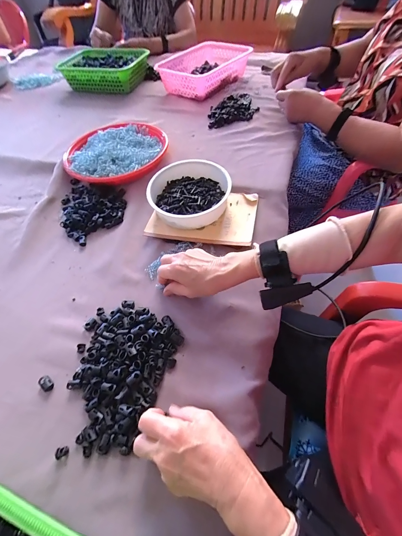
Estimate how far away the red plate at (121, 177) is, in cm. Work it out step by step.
Opposite edges: (62, 161), (168, 146)
Physical span ≈ 26.6 cm
Apparent span = √((168 - 62)² + (161 - 146)²) = 107 px
Focal length ≈ 240 px
Distance = focal length · physical span / apparent span = 240 · 26.6 / 107 = 59.7 cm
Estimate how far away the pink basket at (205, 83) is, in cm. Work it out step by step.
Opposite edges: (165, 89), (251, 47)
Physical span ≈ 32.6 cm
Apparent span = √((251 - 165)² + (89 - 47)²) = 96 px
Distance = focal length · physical span / apparent span = 240 · 32.6 / 96 = 81.5 cm
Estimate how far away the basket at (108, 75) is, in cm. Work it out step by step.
Opposite edges: (56, 68), (147, 68)
Physical span ≈ 32.5 cm
Apparent span = 147 - 56 = 91 px
Distance = focal length · physical span / apparent span = 240 · 32.5 / 91 = 85.7 cm
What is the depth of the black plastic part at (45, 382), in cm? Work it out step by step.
Opposite edges: (40, 377), (51, 391)
Physical span ≈ 2.4 cm
Apparent span = √((51 - 40)² + (391 - 377)²) = 18 px
Distance = focal length · physical span / apparent span = 240 · 2.4 / 18 = 32.0 cm
